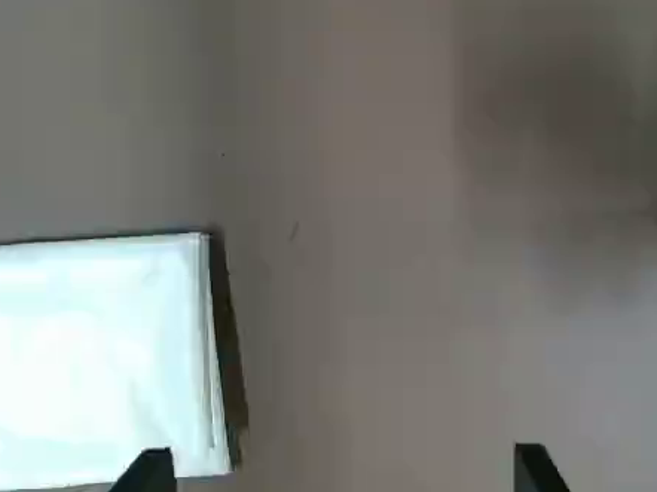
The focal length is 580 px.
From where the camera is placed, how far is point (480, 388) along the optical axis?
565 mm

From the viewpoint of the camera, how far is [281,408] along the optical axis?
23.00 inches

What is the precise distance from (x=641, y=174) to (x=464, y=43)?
21.3 centimetres

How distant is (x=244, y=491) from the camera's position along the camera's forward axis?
1.957ft

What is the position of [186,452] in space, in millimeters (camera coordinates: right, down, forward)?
(-138, 204, 578)

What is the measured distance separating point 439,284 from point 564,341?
0.138m

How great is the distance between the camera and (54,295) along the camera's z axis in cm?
57.9

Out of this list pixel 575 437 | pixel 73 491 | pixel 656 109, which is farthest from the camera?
pixel 73 491

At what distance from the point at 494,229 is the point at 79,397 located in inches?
17.33

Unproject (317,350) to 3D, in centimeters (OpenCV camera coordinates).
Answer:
(-1.0, 10.3, 57.5)

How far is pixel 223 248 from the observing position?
0.573m

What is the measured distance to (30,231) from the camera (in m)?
0.587

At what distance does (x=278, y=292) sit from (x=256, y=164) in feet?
0.412

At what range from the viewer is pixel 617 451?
560 mm

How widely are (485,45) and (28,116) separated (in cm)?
43.8

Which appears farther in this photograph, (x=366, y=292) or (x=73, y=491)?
(x=73, y=491)

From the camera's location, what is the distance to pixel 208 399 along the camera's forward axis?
22.44 inches

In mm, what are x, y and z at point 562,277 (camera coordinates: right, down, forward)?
(230, 31, 547)

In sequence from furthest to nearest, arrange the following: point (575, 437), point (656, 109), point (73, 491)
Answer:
1. point (73, 491)
2. point (575, 437)
3. point (656, 109)

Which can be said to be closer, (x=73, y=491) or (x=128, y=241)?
(x=128, y=241)

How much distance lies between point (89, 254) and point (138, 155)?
0.106 metres

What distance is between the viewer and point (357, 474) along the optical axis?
22.99 inches

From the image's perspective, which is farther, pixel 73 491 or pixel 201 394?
pixel 73 491
